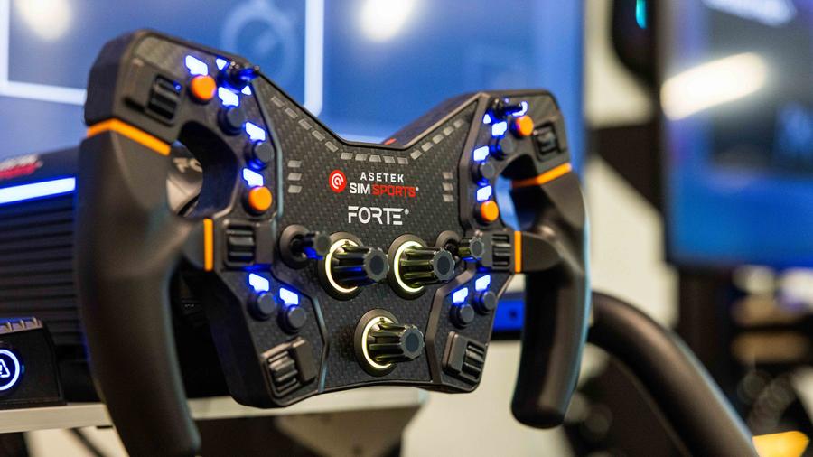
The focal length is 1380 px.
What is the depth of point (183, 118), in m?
0.63
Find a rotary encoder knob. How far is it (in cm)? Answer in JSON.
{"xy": [425, 265], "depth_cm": 69.3}
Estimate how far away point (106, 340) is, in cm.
60.9
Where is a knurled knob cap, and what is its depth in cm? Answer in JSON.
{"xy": [395, 342], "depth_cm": 68.6}
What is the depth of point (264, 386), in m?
0.65
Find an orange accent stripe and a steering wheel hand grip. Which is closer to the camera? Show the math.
Orange accent stripe: pixel (130, 135), depth ≈ 61.3 cm
Steering wheel hand grip: pixel (553, 301), depth ≈ 78.1 cm
Comparison: 61.3 < 78.1
Answer: orange accent stripe
